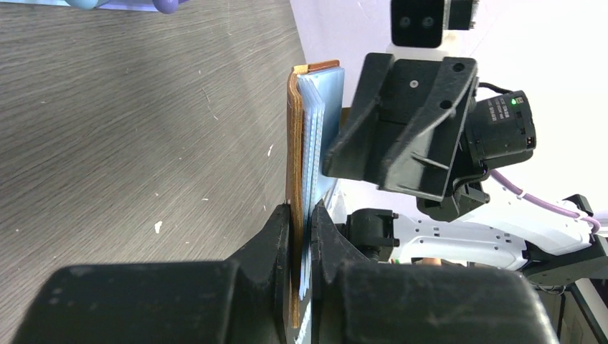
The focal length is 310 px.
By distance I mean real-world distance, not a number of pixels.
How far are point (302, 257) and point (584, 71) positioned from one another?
2.439 ft

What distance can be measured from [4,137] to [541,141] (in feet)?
2.770

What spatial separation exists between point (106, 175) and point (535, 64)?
28.84 inches

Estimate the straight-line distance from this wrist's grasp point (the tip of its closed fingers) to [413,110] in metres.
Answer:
0.137

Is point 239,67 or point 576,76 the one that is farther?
point 576,76

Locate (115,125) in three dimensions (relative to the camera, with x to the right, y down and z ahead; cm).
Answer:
(-14.4, -3.6, 23.4)

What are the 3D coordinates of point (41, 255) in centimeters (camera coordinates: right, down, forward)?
(-15.5, 4.9, 18.0)

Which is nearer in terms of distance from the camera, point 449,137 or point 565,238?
point 449,137

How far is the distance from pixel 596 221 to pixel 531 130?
257mm

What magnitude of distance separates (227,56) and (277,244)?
348 mm

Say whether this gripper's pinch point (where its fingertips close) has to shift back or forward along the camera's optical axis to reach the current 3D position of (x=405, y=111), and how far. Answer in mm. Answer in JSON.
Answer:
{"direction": "forward", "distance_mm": 86}

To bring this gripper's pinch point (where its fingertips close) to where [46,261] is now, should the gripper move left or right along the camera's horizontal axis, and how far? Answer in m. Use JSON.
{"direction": "left", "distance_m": 0.150}

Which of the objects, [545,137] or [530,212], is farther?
[545,137]

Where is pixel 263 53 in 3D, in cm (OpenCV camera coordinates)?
(-6.3, -18.6, 48.1)

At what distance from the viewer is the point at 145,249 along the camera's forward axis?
0.247m

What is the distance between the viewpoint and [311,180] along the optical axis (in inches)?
4.44

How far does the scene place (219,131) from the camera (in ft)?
1.163

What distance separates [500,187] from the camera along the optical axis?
36.7cm

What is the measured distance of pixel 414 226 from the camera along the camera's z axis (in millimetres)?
492

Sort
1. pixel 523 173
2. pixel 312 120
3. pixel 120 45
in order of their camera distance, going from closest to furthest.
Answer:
pixel 312 120, pixel 120 45, pixel 523 173

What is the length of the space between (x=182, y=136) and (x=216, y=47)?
13.3 centimetres

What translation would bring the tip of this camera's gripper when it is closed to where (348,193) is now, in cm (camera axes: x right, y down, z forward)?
(12.7, 3.8, 70.9)

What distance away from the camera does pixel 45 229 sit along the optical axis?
184mm

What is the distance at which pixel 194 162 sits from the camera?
31.0 centimetres

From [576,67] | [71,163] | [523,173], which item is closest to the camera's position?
[71,163]

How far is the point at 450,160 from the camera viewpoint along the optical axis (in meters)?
0.214

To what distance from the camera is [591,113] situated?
2.021 feet
